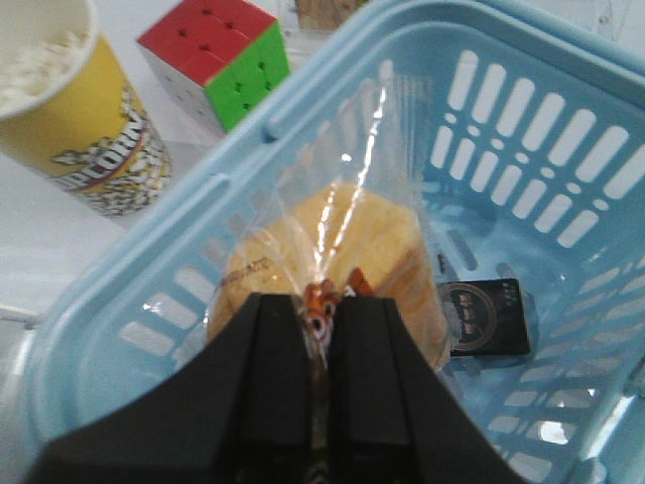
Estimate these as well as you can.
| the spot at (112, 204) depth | 17.0 inches |
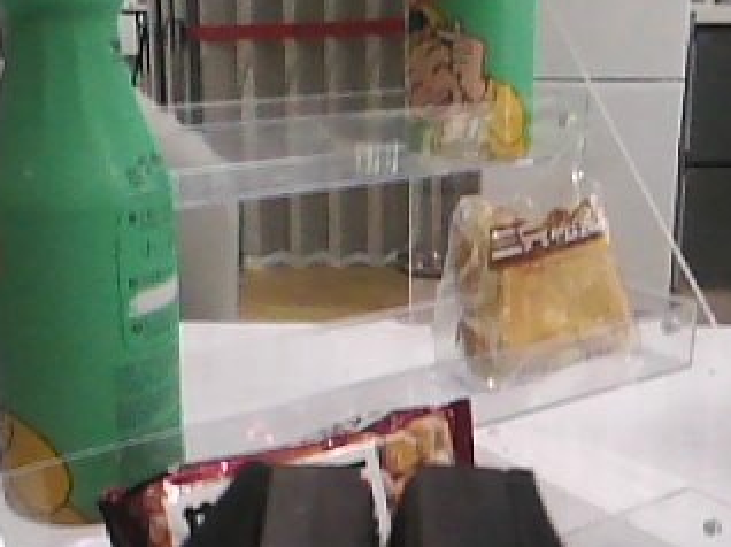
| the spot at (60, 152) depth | 14.3 inches |
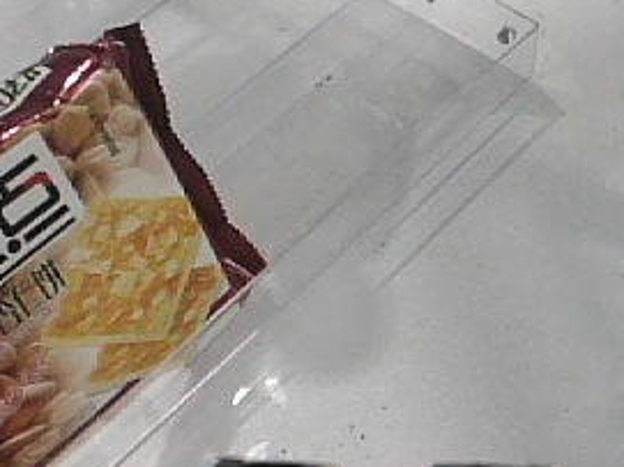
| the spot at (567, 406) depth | 16.6 inches |
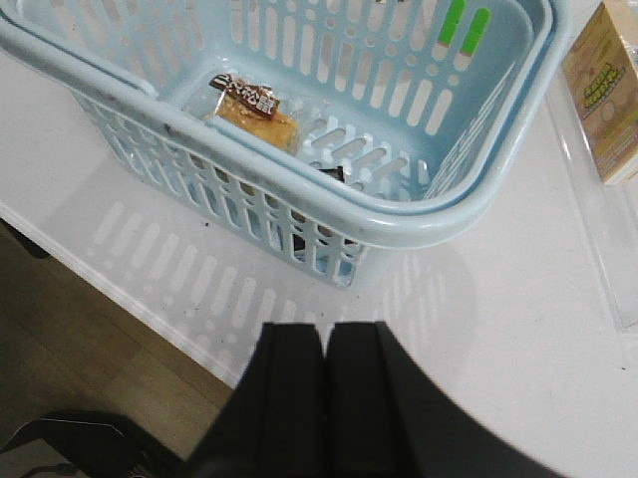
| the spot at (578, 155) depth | 19.1 inches |
